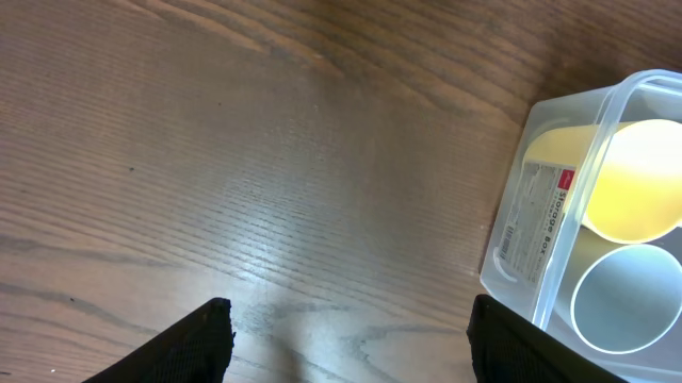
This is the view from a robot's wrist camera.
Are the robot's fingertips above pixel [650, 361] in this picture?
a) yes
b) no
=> a)
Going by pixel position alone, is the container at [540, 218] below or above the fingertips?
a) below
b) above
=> b)
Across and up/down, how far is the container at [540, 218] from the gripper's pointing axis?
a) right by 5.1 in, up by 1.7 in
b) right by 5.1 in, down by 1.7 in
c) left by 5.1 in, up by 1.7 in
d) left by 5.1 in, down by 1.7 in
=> b)
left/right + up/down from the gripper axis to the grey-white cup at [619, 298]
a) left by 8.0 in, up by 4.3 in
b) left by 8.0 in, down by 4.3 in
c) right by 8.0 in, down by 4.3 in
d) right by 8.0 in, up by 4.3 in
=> c)
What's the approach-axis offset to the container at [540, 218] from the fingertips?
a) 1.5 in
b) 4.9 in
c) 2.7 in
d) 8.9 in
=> b)
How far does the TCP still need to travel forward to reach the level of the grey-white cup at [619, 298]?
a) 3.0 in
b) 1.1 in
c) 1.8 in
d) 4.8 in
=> d)
